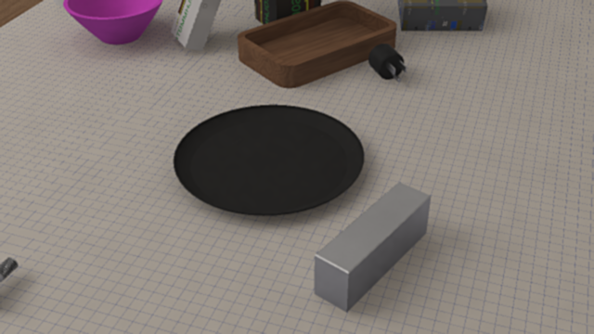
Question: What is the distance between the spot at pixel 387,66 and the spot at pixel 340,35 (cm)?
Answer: 10.5 cm.

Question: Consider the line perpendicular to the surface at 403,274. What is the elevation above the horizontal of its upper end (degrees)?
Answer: 90°.

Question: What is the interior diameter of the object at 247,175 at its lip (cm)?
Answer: 16.1 cm.

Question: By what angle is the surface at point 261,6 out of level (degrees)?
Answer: 90°.

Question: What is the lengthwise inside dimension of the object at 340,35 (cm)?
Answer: 14.6 cm.

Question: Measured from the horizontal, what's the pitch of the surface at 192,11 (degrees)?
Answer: 65°.

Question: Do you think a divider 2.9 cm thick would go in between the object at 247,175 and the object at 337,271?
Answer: Yes.

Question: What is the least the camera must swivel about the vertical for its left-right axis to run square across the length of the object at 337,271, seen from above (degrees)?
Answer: 40°.

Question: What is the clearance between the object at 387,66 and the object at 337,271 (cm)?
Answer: 20.5 cm.

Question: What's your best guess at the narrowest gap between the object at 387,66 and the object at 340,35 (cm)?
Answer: 1.8 cm.

